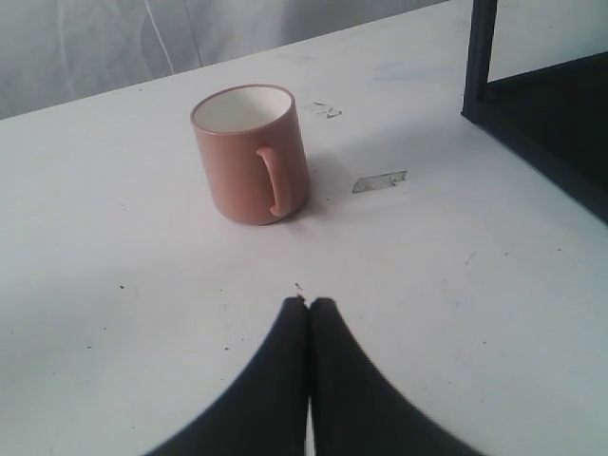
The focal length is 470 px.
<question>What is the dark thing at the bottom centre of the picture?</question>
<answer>It looks like the black pointed end of the gripper.</answer>
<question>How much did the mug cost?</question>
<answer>I can't tell the mug's price from the photo.</answer>
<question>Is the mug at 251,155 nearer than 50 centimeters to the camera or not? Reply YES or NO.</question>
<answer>YES</answer>
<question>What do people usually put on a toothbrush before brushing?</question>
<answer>Toothpaste</answer>
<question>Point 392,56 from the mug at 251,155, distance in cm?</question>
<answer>roughly 38.5 centimeters</answer>
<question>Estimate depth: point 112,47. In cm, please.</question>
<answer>roughly 72.6 centimeters</answer>
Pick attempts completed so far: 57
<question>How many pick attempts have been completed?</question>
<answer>57 pick attempts</answer>
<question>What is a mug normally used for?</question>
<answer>Drinking hot drinks</answer>
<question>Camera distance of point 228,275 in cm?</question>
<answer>roughly 33.9 centimeters</answer>
